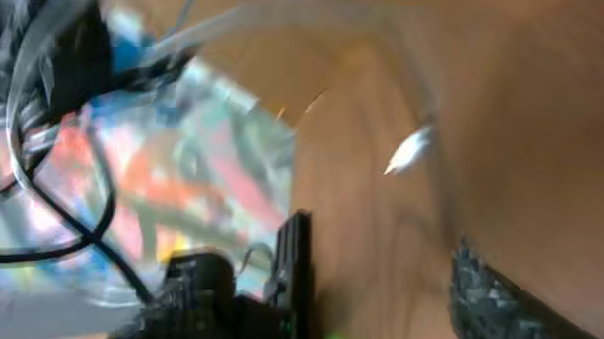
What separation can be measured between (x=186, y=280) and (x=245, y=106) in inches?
22.55

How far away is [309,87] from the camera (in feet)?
2.996

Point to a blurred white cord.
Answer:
(291, 18)

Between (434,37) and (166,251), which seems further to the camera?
(166,251)

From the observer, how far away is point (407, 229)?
43.6cm

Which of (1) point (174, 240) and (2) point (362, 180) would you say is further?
(1) point (174, 240)

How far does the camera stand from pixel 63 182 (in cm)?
105.8

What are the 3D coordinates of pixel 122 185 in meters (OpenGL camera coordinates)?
(-0.481, -0.042, -1.116)

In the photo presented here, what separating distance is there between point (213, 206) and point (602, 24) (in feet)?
3.209

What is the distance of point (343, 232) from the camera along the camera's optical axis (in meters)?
0.540

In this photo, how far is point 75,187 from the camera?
106.8 cm

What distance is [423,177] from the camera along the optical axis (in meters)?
0.458

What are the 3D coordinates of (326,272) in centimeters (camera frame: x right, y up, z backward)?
(3.1, -13.0, -52.7)

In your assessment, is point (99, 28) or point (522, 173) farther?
point (522, 173)

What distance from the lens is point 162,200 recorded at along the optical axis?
1.145 metres

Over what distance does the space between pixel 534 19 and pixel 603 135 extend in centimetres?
19.7

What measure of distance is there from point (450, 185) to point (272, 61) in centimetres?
56.5

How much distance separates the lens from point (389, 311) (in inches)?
15.61
